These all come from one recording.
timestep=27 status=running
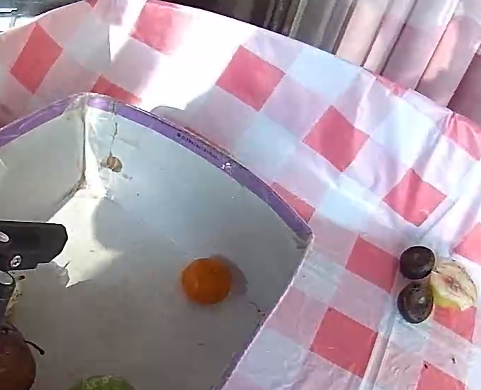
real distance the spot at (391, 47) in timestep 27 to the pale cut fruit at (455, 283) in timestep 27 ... 16.8 inches
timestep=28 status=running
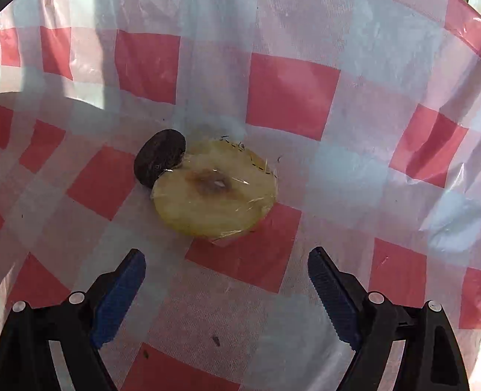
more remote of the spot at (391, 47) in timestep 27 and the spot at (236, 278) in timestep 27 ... The spot at (391, 47) in timestep 27
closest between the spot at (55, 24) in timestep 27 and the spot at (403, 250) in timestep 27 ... The spot at (55, 24) in timestep 27
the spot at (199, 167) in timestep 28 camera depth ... 4.9 inches
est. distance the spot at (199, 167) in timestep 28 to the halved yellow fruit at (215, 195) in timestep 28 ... 0.8 inches
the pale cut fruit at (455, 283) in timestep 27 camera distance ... 16.8 inches
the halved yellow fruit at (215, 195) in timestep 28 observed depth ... 4.5 inches
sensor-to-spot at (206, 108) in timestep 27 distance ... 19.1 inches
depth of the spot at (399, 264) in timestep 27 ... 18.0 inches
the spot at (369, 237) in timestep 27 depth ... 19.0 inches
